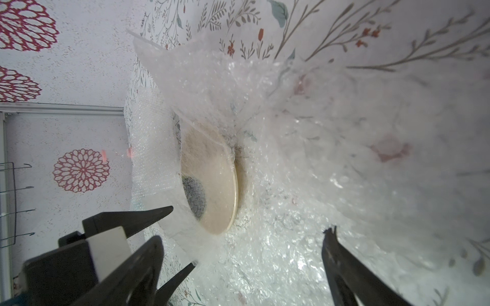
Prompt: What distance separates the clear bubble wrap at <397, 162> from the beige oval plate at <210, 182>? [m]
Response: approximately 0.214m

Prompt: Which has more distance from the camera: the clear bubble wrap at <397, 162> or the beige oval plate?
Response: the beige oval plate

